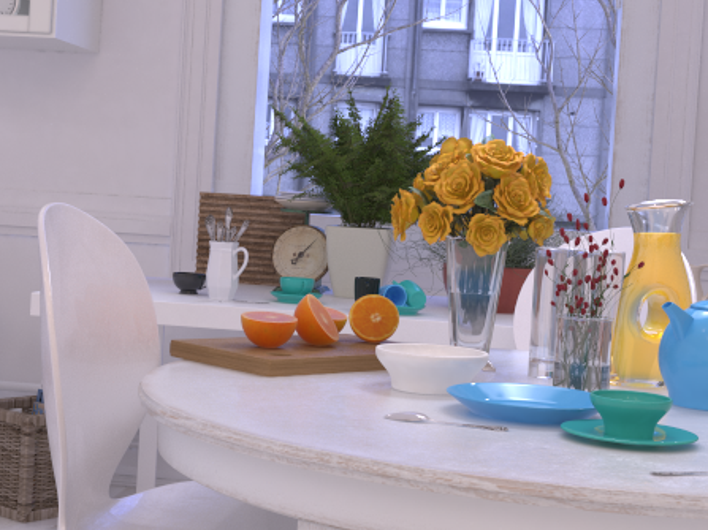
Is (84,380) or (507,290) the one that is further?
(507,290)

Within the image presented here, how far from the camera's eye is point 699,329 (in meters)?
1.78

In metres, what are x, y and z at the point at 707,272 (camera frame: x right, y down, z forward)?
(0.97, 0.02, 3.86)

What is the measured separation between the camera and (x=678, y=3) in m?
3.85

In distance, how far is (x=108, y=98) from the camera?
405 cm

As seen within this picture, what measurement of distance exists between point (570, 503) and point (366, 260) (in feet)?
7.06

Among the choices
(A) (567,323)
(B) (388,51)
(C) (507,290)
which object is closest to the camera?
(A) (567,323)

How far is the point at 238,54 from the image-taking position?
13.2 feet

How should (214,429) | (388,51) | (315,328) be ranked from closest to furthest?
(214,429) < (315,328) < (388,51)

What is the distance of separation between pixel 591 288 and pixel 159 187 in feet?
7.84

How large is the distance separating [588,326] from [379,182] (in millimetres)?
1646

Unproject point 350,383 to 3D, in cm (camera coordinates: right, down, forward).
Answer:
(0, 15, 184)

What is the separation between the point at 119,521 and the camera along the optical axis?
6.07 feet

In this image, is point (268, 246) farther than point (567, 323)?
Yes

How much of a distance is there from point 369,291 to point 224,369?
1117 millimetres

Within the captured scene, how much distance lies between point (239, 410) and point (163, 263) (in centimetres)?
253

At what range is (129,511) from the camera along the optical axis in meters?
1.89

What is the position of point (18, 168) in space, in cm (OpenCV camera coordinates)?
(-98, -28, 409)

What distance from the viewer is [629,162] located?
3.92 m

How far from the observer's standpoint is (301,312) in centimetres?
201

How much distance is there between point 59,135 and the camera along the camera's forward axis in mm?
4070

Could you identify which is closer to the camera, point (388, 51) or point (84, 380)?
point (84, 380)

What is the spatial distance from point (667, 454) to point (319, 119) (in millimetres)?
5998
